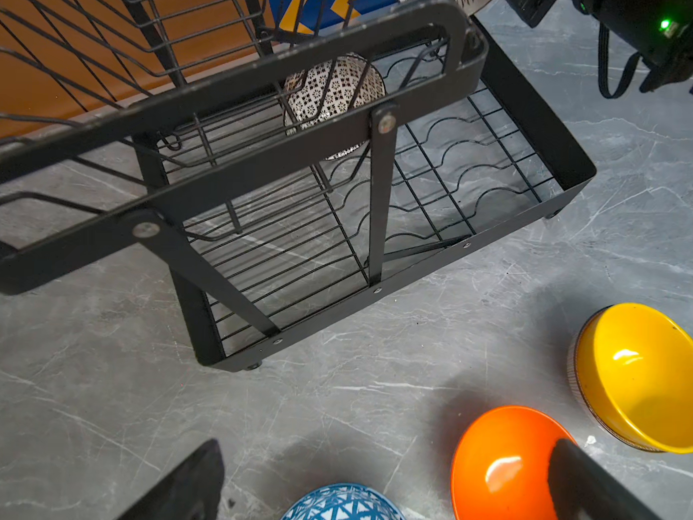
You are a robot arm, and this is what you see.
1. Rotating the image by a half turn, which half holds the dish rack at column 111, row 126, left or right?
right
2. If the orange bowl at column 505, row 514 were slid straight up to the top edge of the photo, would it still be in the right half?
yes
